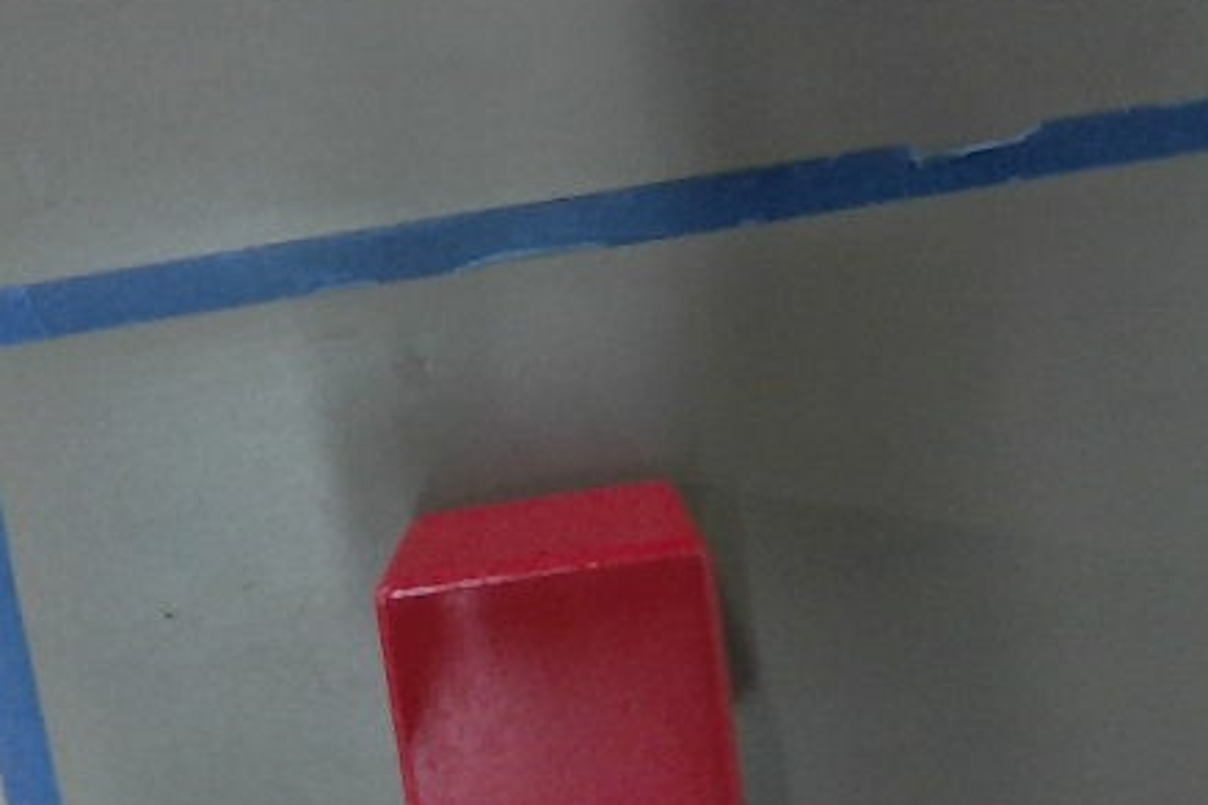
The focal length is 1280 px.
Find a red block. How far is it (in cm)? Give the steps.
Position in the image: (552, 627)
Edge pixels: (392, 712), (722, 665)
Size in pixels = √((722 - 392)² + (712 - 665)²) = 333 px
Actual size ≈ 4.8 cm
Depth = focal length × actual size / size in pixels = 1280 × 4.8 / 333 = 18.5 cm
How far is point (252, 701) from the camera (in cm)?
23.5
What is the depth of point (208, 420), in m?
0.228
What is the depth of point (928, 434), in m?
0.231
